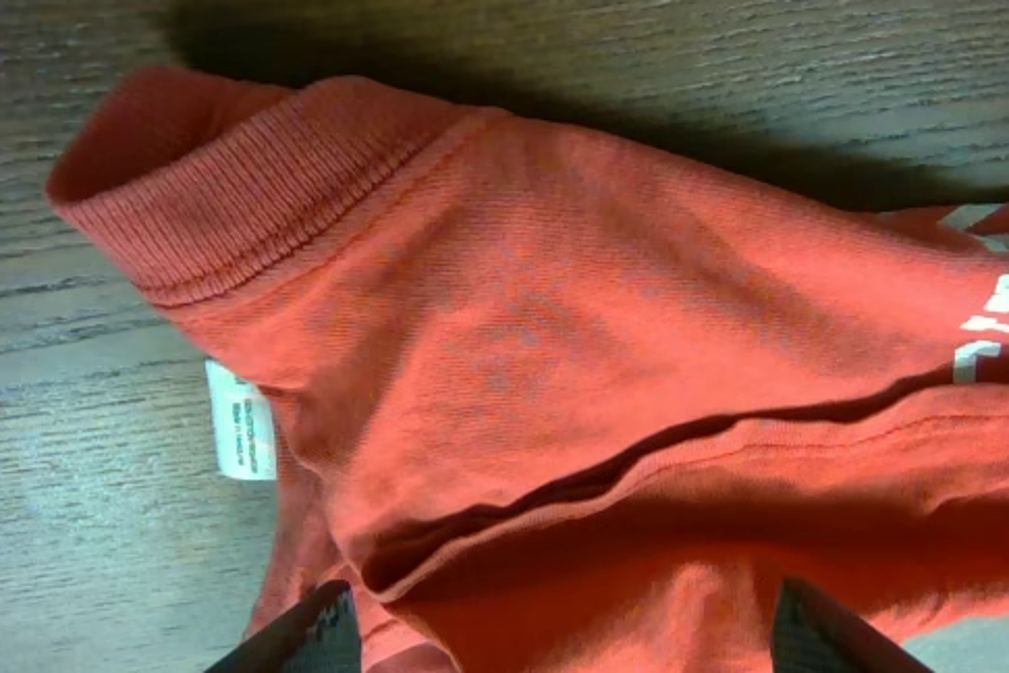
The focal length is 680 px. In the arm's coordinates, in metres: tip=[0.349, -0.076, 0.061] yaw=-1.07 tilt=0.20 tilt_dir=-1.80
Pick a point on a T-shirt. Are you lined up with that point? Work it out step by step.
T-shirt: at (655, 387)
Where the gripper would land: (529, 396)
Error right in the picture ≈ 0.028 m
Error up in the picture ≈ -0.004 m
Picture right, in the arm's axes = (cos(yaw), sin(yaw)) = (cos(-1.07), sin(-1.07)) = (0.480, -0.877)
Picture up, in the arm's axes = (-sin(yaw), cos(yaw)) = (0.877, 0.480)
Move = error right × picture right + error up × picture up = 0.028 × (0.480, -0.877) + (-0.004) × (0.877, 0.480) = (0.010, -0.026) m
Goal = tip + move = (0.349, -0.076) + (0.010, -0.026) = (0.359, -0.102) m
Distance to move = √(0.010² + (-0.026)²) = 0.028 m
Lined up (within 0.02 m)? 0.028 ≥ 0.02, so no
